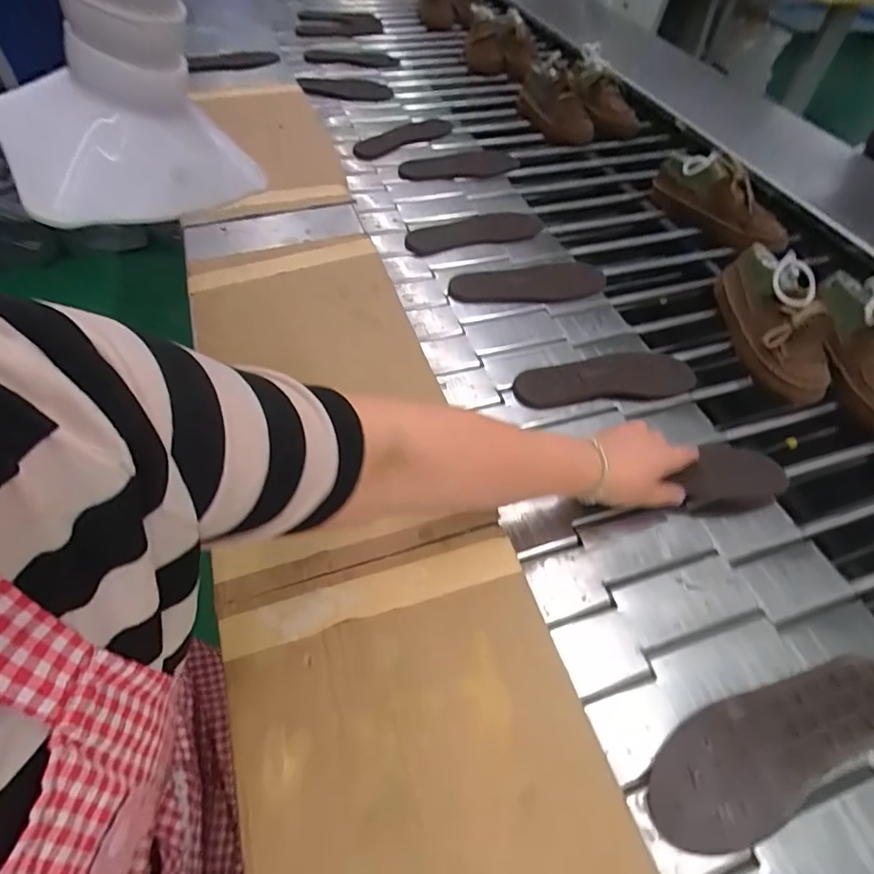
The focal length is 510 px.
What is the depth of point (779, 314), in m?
0.619
